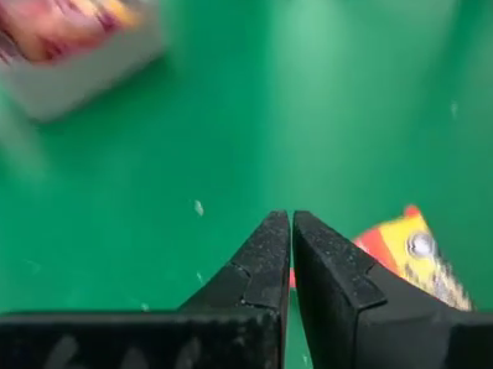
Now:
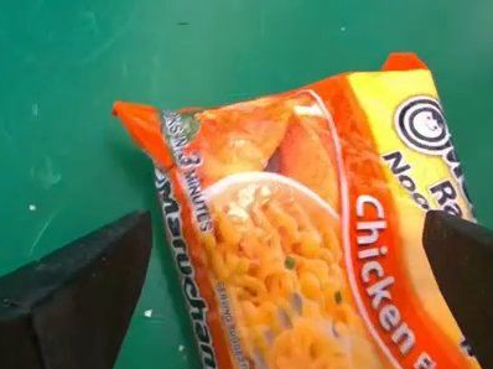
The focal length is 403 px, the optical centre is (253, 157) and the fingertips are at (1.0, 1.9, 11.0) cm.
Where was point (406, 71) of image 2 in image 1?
[411, 216]
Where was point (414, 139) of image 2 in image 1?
[415, 254]
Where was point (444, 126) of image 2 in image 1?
[431, 245]
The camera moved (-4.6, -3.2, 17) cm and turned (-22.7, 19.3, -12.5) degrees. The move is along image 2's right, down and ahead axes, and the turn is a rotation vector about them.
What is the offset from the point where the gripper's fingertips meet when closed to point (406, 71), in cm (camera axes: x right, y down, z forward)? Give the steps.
In image 1: (411, 216)
Lens distortion: small
Corrected for the turn = (411, 216) rotated by (22.7, -19.3, 12.5) degrees = (270, 72)
Shift in x = 270 - 406 = -136 px
Pixels from centre = 270 - 253 = 17 px
Depth = (focal length * move right - pixels from centre * move ahead) / shift = (403 * (-4.6) - 17 * 17) / (-136) = (-1853.8 - 289) / (-136) = -2142.8 / (-136) = 15.8 cm
Right of the camera = (x - centre x) * depth / focal length = (406 - 253) * 15.8 / 403 = 6.0 cm
Down from the camera = (y - centre y) * depth / focal length = (71 - 157) * 15.8 / 403 = -3.4 cm
From the fingertips = (right, down, depth) - fingertips = (6.0, -3.4, 15.8) - (1.0, 1.9, 11.0) = (5.0, -5.3, 4.8) cm
Would the fingertips close on that exact spot? no
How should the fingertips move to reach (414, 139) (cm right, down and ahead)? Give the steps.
In image 1: (415, 254)
Lens distortion: small
Corrected for the turn = (415, 254) rotated by (22.7, -19.3, 12.5) degrees = (263, 106)
Shift in x = 263 - 414 = -151 px
Pixels from centre = 263 - 253 = 10 px
Depth = (focal length * move right - pixels from centre * move ahead) / shift = (403 * (-4.6) - 10 * 17) / (-151) = (-1853.8 - 170) / (-151) = -2023.8 / (-151) = 13.4 cm
Right of the camera = (x - centre x) * depth / focal length = (414 - 253) * 13.4 / 403 = 5.4 cm
Down from the camera = (y - centre y) * depth / focal length = (139 - 157) * 13.4 / 403 = -0.6 cm
From the fingertips = (right, down, depth) - fingertips = (5.4, -0.6, 13.4) - (1.0, 1.9, 11.0) = (4.4, -2.5, 2.4) cm
Would the fingertips close on that exact spot? no
